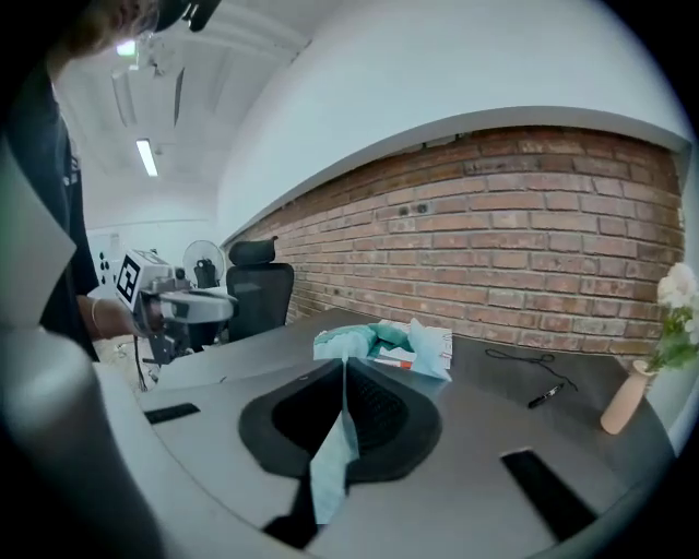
> The spot at (236, 162) — depth (millimetres)?
1783 mm
> More than 700 mm between the camera and the spot at (425, 250)?
No
> Camera-to-spot at (262, 249) range (millimetres)?
845 mm
> What's the z-distance of the spot at (354, 138) from the camera (millimetres)?
518 mm
> Is the spot at (466, 339) less than 200 mm out from the lens?
No
> how far apart the spot at (241, 195) and the spot at (425, 250)
[millimetres]
1996 mm
> Is the spot at (241, 195) set back farther from the camera than the spot at (326, 307)?
Yes
